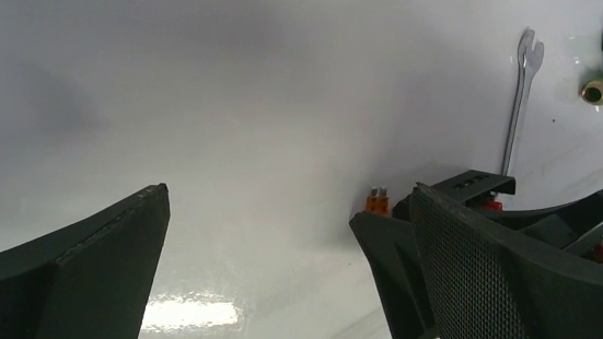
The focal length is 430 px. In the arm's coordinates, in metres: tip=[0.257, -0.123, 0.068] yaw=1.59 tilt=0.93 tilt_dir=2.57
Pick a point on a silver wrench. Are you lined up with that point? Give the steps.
Silver wrench: pixel (531, 54)
Spot straight below the gripper: (196, 161)
Offset right in the image ≈ 0.305 m
Offset up in the image ≈ 0.056 m
Image right, in the arm's axes = (cos(yaw), sin(yaw)) = (cos(1.59), sin(1.59)) = (-0.019, 1.000)
Image up, in the arm's axes = (-sin(yaw), cos(yaw)) = (-1.000, -0.019)
Move = offset right * image right + offset up * image up = 0.305 * (-0.019, 1.000) + 0.056 * (-1.000, -0.019) = (-0.062, 0.304) m
Goal = tip + move = (0.257, -0.123) + (-0.062, 0.304) = (0.195, 0.181) m
Distance to move = sqrt((-0.062)^2 + 0.304^2) = 0.310 m
Lined up (within 0.02 m)? 0.310 >= 0.02, so no
